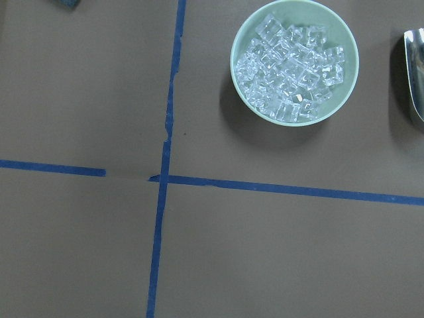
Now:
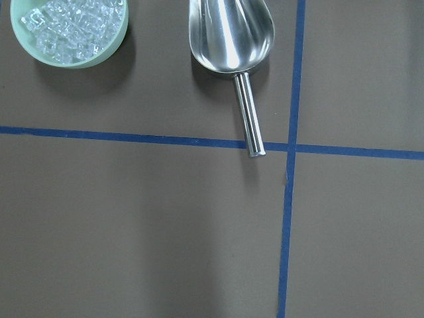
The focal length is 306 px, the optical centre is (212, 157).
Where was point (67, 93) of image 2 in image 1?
[257, 143]
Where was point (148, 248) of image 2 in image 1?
[340, 308]
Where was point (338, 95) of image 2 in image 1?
out of view
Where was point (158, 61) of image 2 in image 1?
[354, 114]
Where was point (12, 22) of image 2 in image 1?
[233, 74]
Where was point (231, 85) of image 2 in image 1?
out of view
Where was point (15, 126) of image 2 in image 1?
[198, 177]
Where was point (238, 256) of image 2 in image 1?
out of view
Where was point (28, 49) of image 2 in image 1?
[250, 105]
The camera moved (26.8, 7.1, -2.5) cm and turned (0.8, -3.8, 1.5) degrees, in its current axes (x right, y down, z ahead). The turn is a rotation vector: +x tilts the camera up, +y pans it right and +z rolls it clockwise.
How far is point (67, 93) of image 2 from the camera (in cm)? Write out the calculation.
In image 1: (257, 143)
Lens distortion: small
With the camera's turn undone = (257, 143) rotated by (-0.8, 3.8, -1.5) degrees = (278, 146)
Shift in x = 278 − 67 = 211 px
Pixels from centre = 278 − 212 = 66 px
Depth = (focal length × move right − pixels from centre × move ahead) / shift = (306 × 26.8 − 66 × (-2.5)) / 211 = (8200.8 − (-165)) / 211 = 8365.8 / 211 = 39.6 cm
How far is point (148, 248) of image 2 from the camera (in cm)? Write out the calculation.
In image 1: (340, 308)
Lens distortion: small
With the camera's turn undone = (340, 308) rotated by (-0.8, 3.8, -1.5) degrees = (370, 314)
Shift in x = 370 − 148 = 222 px
Pixels from centre = 370 − 212 = 158 px
Depth = (focal length × move right − pixels from centre × move ahead) / shift = (306 × 26.8 − 158 × (-2.5)) / 222 = (8200.8 − (-395)) / 222 = 8595.8 / 222 = 38.7 cm
